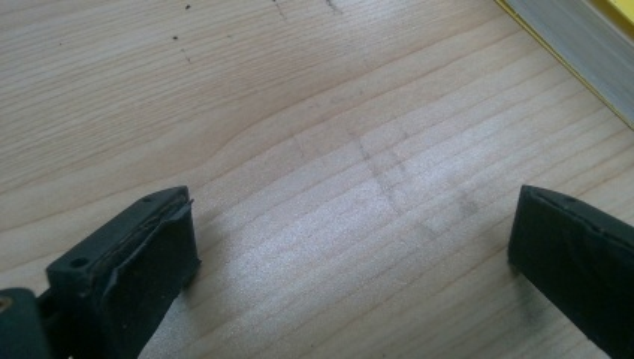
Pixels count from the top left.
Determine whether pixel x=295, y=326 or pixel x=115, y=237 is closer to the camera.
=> pixel x=115, y=237
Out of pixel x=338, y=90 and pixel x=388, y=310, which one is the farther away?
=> pixel x=338, y=90
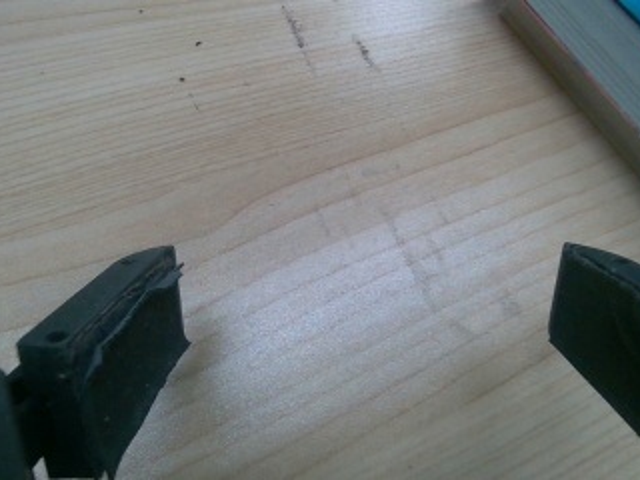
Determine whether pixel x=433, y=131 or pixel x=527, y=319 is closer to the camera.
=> pixel x=527, y=319
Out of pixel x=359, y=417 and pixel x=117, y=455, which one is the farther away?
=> pixel x=359, y=417
